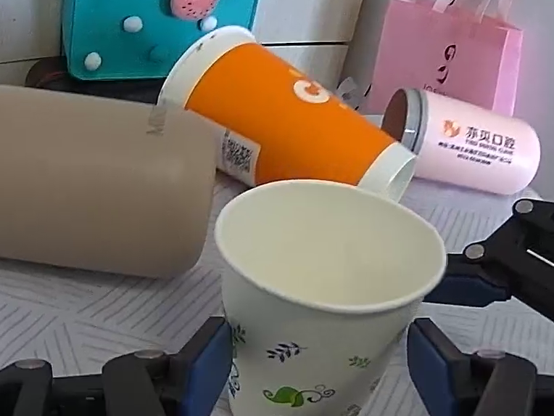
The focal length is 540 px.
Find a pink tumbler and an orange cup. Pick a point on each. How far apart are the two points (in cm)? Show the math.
Pink tumbler: pixel (468, 143), depth ≈ 36.6 cm
Orange cup: pixel (286, 117), depth ≈ 28.5 cm
Difference across the image ≈ 12.2 cm
Depth difference = 36.6 - 28.5 = 8.1 cm
Distance = √(difference across the image² + depth difference²) = √(12.2² + 8.1²) = 14.6 cm
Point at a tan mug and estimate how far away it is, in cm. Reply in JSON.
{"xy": [84, 182], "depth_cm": 19.5}
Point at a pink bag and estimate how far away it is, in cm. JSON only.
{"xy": [442, 51], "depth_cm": 101.0}
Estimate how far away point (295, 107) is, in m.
0.288
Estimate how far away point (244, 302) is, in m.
0.140
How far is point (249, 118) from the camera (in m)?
0.287
